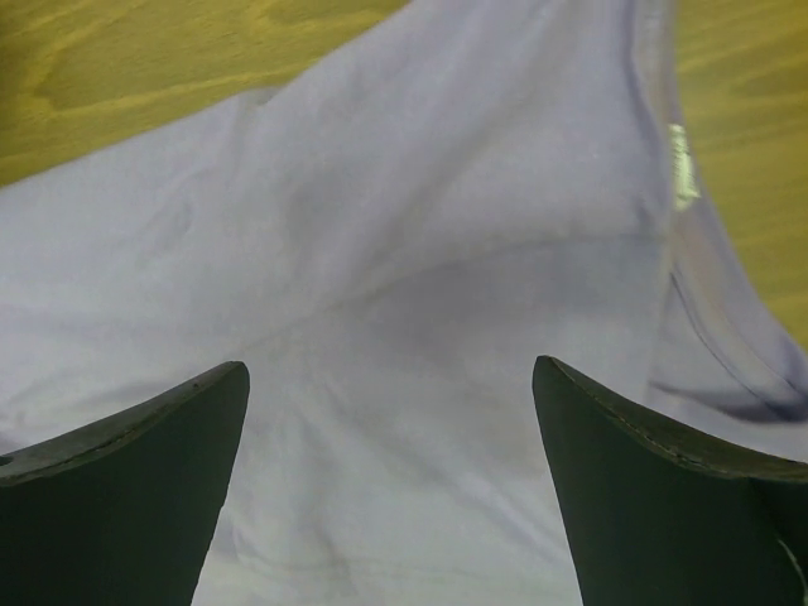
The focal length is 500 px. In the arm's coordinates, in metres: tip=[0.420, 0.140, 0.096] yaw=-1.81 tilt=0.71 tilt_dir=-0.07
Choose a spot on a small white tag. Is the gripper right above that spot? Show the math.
Small white tag: at (681, 166)
Spot straight below the gripper: (415, 325)
Offset right in the image ≈ 0.100 m
Offset up in the image ≈ 0.063 m
Image right, in the arm's axes = (cos(yaw), sin(yaw)) = (cos(-1.81), sin(-1.81)) = (-0.237, -0.972)
Image up, in the arm's axes = (-sin(yaw), cos(yaw)) = (0.972, -0.237)
Move = offset right × image right + offset up × image up = 0.100 × (-0.237, -0.972) + 0.063 × (0.972, -0.237) = (0.038, -0.112) m
New position = tip + move = (0.420, 0.140) + (0.038, -0.112) = (0.458, 0.028) m
Distance to move = √(0.038² + (-0.112)²) = 0.118 m
Lined up (within 0.02 m)? 0.118 ≥ 0.02, so no
